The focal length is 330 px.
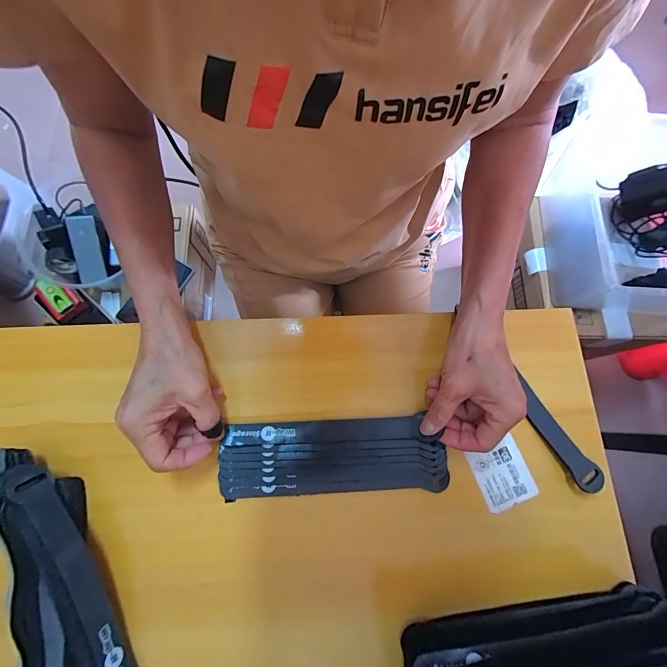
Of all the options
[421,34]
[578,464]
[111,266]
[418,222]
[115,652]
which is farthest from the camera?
[111,266]

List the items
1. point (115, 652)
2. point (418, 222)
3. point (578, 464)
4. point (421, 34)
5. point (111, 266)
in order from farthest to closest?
1. point (111, 266)
2. point (418, 222)
3. point (578, 464)
4. point (115, 652)
5. point (421, 34)

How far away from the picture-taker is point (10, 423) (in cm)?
30.3

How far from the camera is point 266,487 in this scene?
0.292 metres

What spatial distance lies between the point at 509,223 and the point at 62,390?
441 mm

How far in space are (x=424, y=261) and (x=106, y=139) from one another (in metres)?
0.373

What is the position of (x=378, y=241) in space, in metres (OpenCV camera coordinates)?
(0.051, -0.104, 0.370)

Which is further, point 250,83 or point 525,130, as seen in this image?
point 525,130

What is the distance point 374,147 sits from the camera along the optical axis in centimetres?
22.4

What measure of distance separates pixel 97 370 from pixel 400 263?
0.374m

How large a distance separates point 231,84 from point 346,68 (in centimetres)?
6.4

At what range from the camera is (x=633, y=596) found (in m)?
0.261

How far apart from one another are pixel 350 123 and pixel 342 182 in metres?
0.055

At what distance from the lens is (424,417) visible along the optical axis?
0.974ft

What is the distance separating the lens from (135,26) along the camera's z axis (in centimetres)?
16.6

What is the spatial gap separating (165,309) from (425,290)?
1.103 feet

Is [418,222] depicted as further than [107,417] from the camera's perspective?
Yes

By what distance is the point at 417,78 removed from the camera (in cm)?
18.3

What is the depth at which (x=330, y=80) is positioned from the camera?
0.586 feet

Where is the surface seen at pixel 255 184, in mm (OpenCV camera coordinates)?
(-61, -116, 258)

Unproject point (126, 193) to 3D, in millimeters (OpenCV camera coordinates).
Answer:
(-178, -120, 283)

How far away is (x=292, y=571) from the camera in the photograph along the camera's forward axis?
0.274 m
